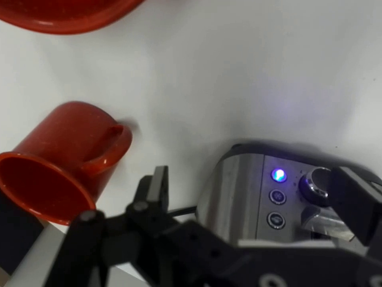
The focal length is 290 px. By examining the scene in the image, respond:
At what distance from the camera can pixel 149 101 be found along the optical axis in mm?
242

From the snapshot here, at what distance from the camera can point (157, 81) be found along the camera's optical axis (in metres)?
0.227

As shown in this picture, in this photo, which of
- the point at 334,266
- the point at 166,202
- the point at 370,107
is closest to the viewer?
the point at 334,266

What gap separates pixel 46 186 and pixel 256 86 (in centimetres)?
21.1

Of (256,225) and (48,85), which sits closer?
(256,225)

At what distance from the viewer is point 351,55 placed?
0.586ft

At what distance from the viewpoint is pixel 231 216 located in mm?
189

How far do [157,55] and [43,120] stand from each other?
0.117 m

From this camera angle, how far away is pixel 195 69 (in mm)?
211

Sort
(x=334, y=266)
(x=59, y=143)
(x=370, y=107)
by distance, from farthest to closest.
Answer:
(x=59, y=143)
(x=370, y=107)
(x=334, y=266)

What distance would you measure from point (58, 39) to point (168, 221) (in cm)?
18.7

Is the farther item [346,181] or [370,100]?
[370,100]

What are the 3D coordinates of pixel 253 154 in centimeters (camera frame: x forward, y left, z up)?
(21.9, -4.7, -0.8)

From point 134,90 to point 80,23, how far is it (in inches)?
3.80

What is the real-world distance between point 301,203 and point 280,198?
0.045ft

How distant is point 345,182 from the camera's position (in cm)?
14.4

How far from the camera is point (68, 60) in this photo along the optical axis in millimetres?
236

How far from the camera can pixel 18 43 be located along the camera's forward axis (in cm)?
23.9

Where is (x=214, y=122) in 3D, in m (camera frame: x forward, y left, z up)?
(0.238, -0.019, 0.018)

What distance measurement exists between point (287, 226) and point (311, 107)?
86 millimetres

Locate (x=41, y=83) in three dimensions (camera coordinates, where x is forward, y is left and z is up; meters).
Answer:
(0.261, 0.133, 0.054)

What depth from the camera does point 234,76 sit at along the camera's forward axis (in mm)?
207

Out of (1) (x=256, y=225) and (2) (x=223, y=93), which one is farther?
(2) (x=223, y=93)
